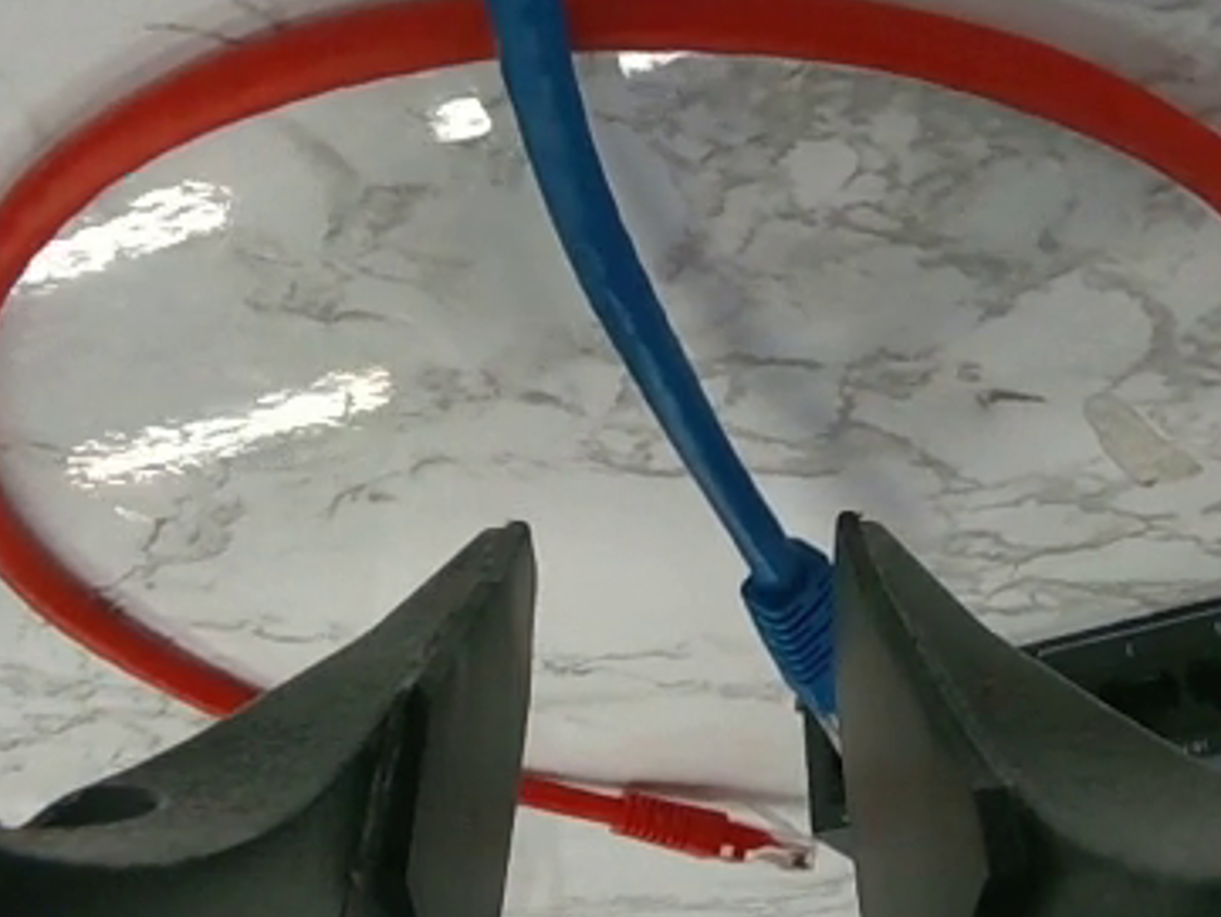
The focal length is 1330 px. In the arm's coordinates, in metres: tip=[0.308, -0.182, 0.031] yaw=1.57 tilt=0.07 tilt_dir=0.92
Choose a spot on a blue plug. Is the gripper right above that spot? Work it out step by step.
Blue plug: pixel (793, 610)
Spot straight below the gripper: (662, 390)
Error right in the picture ≈ 0.014 m
Error up in the picture ≈ -0.017 m
Picture right, in the arm's axes = (cos(yaw), sin(yaw)) = (cos(1.57), sin(1.57)) = (0.001, 1.000)
Picture up, in the arm's axes = (-sin(yaw), cos(yaw)) = (-1.000, 0.001)
Move = error right × picture right + error up × picture up = 0.014 × (0.001, 1.000) + (-0.017) × (-1.000, 0.001) = (0.017, 0.014) m
Goal = tip + move = (0.308, -0.182) + (0.017, 0.014) = (0.325, -0.168) m
Length of the move = √(0.017² + 0.014²) = 0.022 m
Lined up (within 0.02 m)? 0.022 ≥ 0.02, so no
